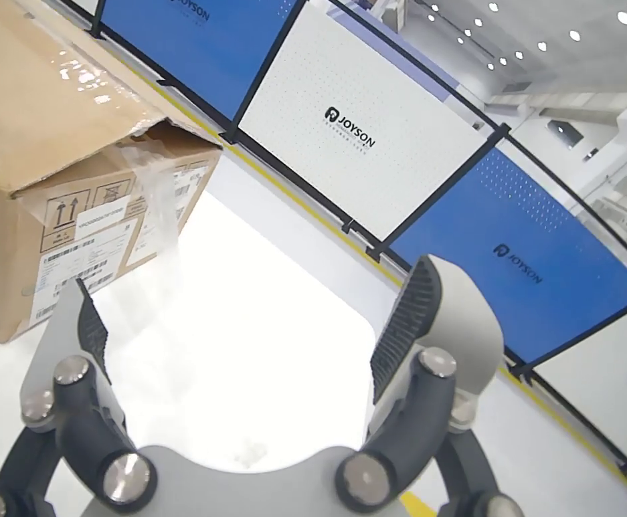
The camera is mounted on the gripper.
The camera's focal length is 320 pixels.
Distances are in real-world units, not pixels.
[INFO] distance the spot at pixel (x=549, y=286) to the spot at pixel (x=431, y=204): 94 cm
[INFO] the spot at pixel (x=330, y=3) depth value: 209 cm
[INFO] nearer item, the spot at pixel (x=342, y=56) vs the spot at pixel (x=290, y=156): the spot at pixel (x=342, y=56)
[INFO] the spot at pixel (x=536, y=249) depth (from camera): 232 cm
[INFO] the spot at pixel (x=566, y=385) camera depth: 265 cm
[INFO] depth reading for the spot at pixel (x=549, y=286): 239 cm
